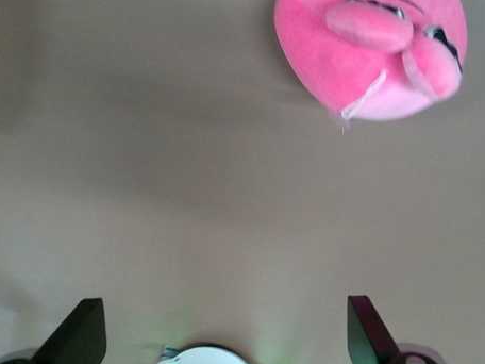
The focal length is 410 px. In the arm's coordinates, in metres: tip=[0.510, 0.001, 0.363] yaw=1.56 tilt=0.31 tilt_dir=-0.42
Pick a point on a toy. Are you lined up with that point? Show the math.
Toy: at (368, 29)
Where the gripper would land: (279, 87)
Error right in the image ≈ 0.072 m
Error up in the image ≈ 0.087 m
Image right, in the arm's axes = (cos(yaw), sin(yaw)) = (cos(1.56), sin(1.56)) = (0.011, 1.000)
Image up, in the arm's axes = (-sin(yaw), cos(yaw)) = (-1.000, 0.011)
Move = error right × image right + error up × image up = 0.072 × (0.011, 1.000) + 0.087 × (-1.000, 0.011) = (-0.086, 0.073) m
Goal = tip + move = (0.510, 0.001) + (-0.086, 0.073) = (0.424, 0.074) m
Length of the move = √((-0.086)² + 0.073²) = 0.113 m
Lined up (within 0.02 m)? 0.113 ≥ 0.02, so no
